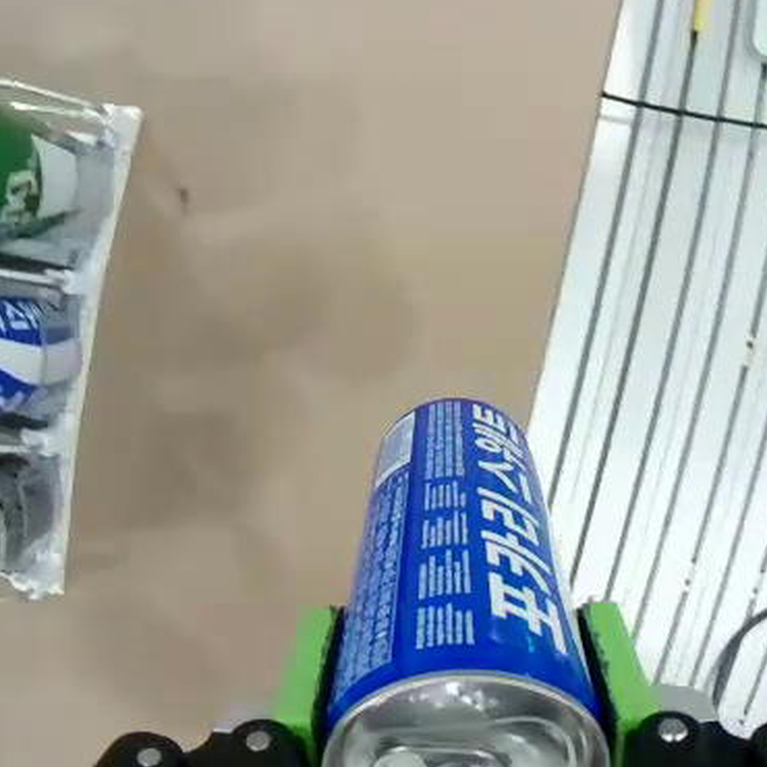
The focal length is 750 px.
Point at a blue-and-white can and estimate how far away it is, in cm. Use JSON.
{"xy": [465, 751], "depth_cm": 11.1}
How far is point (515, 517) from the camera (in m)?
0.153
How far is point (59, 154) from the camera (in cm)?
25.8
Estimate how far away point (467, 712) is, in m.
0.108
